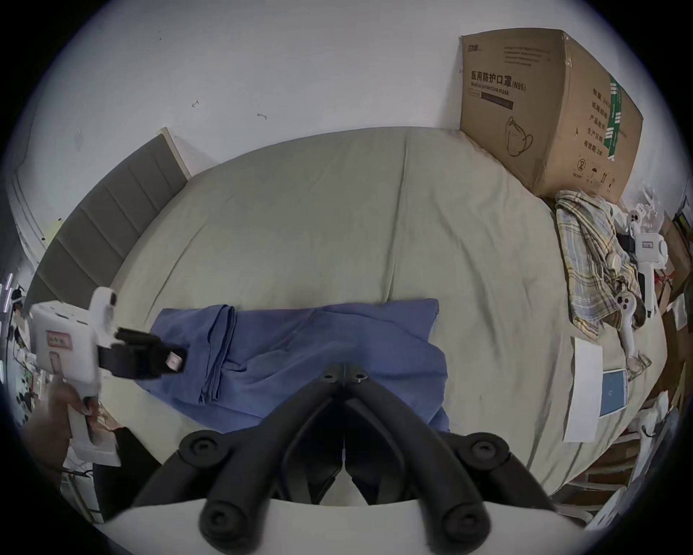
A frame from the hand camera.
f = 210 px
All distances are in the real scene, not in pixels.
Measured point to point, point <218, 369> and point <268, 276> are 16 cm apart.
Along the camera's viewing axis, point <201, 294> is 31 cm out.
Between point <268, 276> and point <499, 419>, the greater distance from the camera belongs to point <268, 276>.
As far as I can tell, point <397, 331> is 20 cm from the camera.
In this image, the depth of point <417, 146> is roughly 57 cm.
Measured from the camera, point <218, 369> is 22 cm away.
